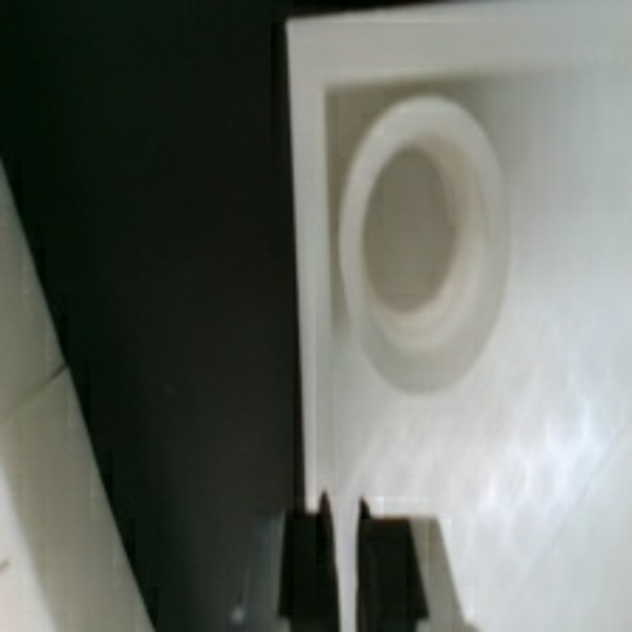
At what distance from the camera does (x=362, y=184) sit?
0.091 meters

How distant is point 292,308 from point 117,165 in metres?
0.049

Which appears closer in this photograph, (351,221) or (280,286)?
(351,221)

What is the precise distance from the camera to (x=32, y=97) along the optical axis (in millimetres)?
112

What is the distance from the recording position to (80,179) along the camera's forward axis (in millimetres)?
115

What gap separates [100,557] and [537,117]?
0.129 metres

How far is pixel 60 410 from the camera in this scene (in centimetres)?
11.5

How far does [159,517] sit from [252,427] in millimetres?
31

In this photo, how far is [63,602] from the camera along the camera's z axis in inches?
3.99

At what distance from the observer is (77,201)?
0.380 feet

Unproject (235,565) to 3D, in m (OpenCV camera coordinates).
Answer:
(-0.025, 0.041, 0.129)

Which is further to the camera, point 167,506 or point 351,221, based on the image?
point 167,506

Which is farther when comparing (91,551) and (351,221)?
(91,551)

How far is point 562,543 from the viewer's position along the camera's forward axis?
4.97 inches

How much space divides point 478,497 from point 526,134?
56mm

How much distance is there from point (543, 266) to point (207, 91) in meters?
0.090

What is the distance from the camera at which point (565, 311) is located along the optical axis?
0.119 m

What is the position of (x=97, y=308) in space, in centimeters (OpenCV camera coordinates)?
(-5.9, 0.0, 11.9)

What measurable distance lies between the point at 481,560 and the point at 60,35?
136 mm

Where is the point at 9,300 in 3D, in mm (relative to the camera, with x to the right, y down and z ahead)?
(-74, -1, 106)

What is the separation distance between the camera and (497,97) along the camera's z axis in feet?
0.368
